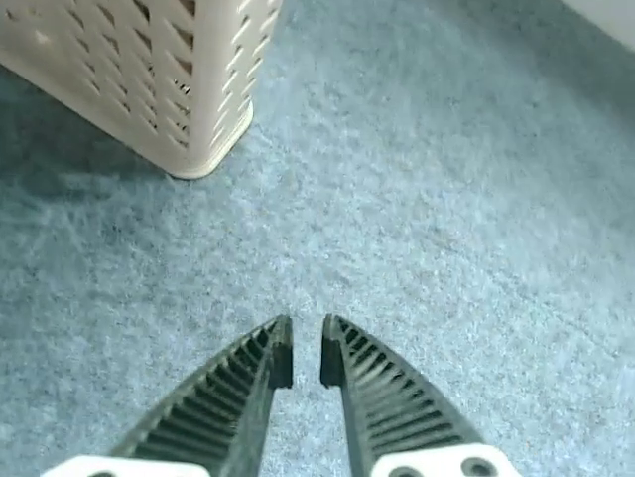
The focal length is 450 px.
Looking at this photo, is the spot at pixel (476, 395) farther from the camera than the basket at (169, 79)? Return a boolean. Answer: true
